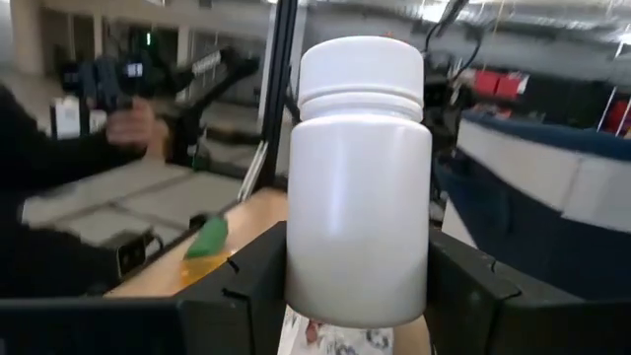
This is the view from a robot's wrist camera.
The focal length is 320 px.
- After rotating the photo 90 degrees clockwise, is the green block located at (209, 243) lower or higher than the white cap located at (360, 63)? Answer in JSON.
- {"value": "higher"}
- If a robot mixed up left and right and fetched what it thought was the right one of the white cap located at (360, 63) and the green block located at (209, 243) in this image, which would it bring, the white cap located at (360, 63) or the green block located at (209, 243)? Answer in JSON.
- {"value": "the green block"}
- If depth is the z coordinate along the optical axis, pointing away from the lens, is the depth of the green block located at (209, 243) lower than that of the white cap located at (360, 63)? Answer in JSON.
- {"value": "no"}
- If the robot collected items in top-down order as shown in the photo, which of the green block located at (209, 243) or the white cap located at (360, 63) would be collected later? Answer in JSON.
- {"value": "the green block"}
